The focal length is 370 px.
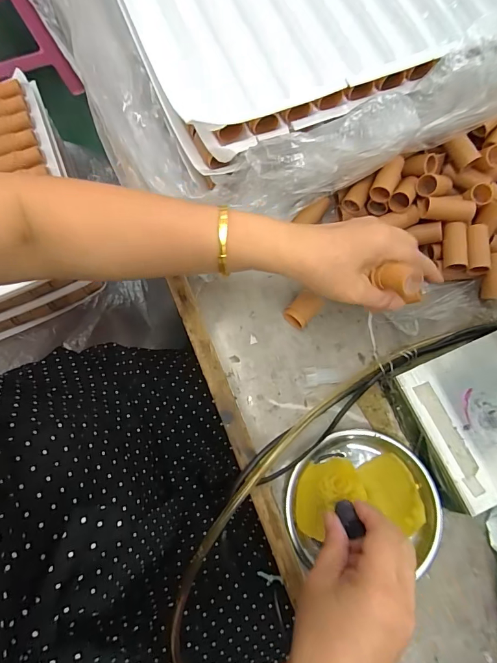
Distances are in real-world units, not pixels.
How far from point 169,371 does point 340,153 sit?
1.032ft

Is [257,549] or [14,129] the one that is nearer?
[257,549]

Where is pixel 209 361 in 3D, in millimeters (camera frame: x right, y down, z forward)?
(-37, 28, 357)

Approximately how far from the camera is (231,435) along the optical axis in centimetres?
33.8

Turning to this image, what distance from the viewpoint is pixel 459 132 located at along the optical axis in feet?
1.119

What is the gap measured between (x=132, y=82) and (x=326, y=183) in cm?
23.8

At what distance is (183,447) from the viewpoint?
17.70 inches

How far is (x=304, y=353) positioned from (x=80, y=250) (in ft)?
0.736

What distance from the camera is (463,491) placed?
299 mm

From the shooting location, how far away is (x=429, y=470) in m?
0.332

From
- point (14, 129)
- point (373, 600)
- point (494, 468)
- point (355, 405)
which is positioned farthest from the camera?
point (14, 129)

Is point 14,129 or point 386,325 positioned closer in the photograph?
point 386,325

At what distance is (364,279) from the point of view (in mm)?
295

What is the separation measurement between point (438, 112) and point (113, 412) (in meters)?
0.424

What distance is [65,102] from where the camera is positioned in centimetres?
131.2

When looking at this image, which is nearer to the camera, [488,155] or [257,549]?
[488,155]

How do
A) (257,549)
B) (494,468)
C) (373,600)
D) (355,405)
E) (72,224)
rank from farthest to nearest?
1. (257,549)
2. (355,405)
3. (494,468)
4. (72,224)
5. (373,600)

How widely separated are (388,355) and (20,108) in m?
0.576

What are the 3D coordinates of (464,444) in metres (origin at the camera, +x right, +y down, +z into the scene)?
(0.179, 0.093, 0.309)

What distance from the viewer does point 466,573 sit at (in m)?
0.328

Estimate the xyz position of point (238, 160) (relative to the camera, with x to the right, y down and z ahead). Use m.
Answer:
(-0.009, -0.156, 0.342)

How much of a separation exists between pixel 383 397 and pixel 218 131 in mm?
288

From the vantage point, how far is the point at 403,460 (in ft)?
1.124
